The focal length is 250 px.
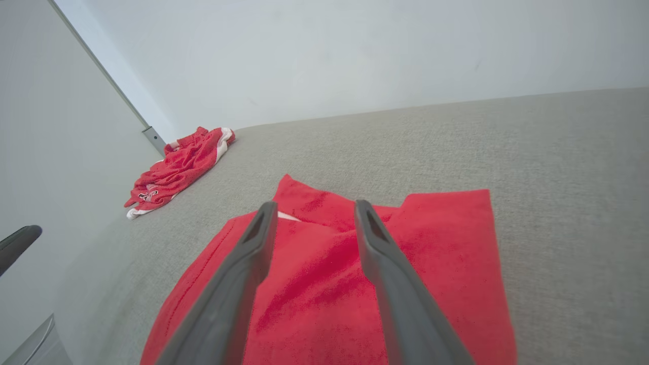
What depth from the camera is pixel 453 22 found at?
0.399m

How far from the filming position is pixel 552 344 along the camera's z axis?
115 mm

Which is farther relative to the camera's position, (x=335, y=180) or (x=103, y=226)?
(x=103, y=226)

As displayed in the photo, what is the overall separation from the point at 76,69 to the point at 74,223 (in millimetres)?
526

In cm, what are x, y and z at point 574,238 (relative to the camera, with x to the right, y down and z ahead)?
(14.9, 2.3, 14.4)

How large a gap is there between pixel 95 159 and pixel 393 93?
1.026m

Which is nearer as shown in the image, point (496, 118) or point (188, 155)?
point (496, 118)

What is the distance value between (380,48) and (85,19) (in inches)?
41.04

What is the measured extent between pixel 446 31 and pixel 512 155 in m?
0.320

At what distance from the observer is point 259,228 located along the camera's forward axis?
9.5cm

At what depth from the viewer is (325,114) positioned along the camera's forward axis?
635mm

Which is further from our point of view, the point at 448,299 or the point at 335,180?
the point at 335,180

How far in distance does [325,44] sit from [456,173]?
17.66 inches

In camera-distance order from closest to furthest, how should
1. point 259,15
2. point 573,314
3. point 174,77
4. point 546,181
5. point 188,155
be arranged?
point 573,314
point 546,181
point 188,155
point 259,15
point 174,77

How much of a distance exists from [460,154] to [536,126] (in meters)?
0.079

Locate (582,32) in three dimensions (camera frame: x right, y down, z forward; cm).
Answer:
(36.4, -24.0, 33.0)

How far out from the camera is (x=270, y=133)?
0.479 meters

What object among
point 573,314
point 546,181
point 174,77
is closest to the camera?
point 573,314

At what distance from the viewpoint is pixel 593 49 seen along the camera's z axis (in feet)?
1.099

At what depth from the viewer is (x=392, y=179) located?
0.238 metres

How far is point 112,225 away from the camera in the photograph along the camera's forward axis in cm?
44.5

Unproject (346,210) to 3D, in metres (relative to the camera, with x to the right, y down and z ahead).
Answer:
(0.017, 0.007, 0.209)

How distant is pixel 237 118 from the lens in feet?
2.662
